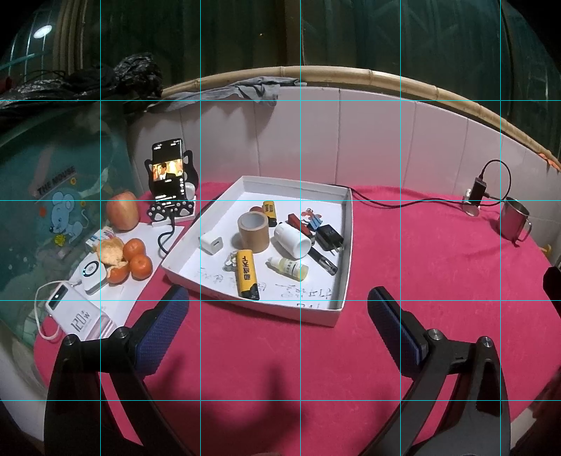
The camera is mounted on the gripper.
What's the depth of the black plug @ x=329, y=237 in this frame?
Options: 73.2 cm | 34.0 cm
34.0 cm

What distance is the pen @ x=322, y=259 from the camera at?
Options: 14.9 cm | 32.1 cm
32.1 cm

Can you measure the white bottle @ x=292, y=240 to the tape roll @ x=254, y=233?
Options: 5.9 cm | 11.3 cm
5.9 cm

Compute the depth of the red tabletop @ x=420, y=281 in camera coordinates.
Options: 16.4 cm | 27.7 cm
27.7 cm

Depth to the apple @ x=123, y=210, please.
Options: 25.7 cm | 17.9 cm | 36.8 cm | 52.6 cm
36.8 cm

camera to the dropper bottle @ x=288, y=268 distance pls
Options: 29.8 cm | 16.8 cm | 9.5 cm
29.8 cm

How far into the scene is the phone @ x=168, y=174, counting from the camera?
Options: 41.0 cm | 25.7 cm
41.0 cm

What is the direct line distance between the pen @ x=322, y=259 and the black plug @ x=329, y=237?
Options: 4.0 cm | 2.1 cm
4.0 cm

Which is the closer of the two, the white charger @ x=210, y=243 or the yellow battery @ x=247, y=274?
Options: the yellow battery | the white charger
the yellow battery

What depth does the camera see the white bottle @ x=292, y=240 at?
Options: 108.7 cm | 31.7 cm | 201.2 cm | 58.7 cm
31.7 cm

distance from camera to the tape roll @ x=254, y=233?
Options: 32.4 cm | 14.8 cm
32.4 cm

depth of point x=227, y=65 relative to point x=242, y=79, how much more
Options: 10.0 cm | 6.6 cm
10.0 cm

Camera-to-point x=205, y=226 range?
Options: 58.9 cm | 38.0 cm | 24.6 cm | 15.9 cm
38.0 cm

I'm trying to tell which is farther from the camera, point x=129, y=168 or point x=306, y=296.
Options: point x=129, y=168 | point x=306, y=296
point x=129, y=168

